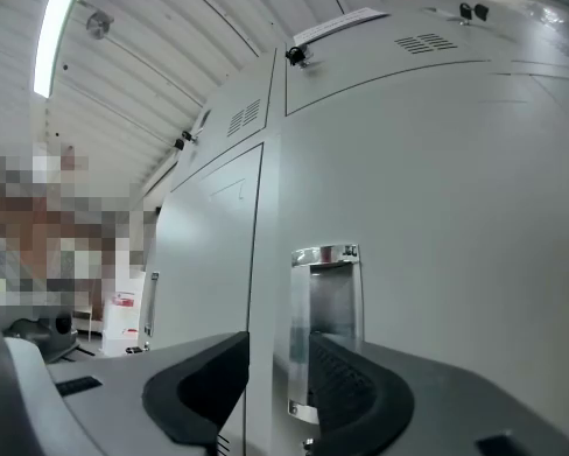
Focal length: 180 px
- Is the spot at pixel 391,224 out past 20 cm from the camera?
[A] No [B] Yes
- A
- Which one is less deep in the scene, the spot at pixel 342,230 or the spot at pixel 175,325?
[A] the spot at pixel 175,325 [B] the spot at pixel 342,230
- B
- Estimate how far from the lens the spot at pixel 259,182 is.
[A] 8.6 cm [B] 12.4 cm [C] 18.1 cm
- C
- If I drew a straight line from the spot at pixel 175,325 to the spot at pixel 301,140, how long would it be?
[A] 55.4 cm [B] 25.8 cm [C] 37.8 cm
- B
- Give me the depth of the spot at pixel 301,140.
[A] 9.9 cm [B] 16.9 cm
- B
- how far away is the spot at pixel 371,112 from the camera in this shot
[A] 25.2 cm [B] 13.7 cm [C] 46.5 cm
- B
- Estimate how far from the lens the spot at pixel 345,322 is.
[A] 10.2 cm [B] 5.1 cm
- A
